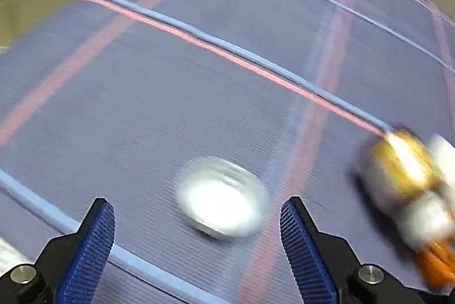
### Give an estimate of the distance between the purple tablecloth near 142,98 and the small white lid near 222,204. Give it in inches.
Just about 3.3 in.

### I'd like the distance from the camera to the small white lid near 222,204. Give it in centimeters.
Estimated at 17.8 cm.

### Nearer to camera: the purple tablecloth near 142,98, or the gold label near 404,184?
the gold label

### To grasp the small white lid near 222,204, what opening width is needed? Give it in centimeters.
Just about 5.2 cm.

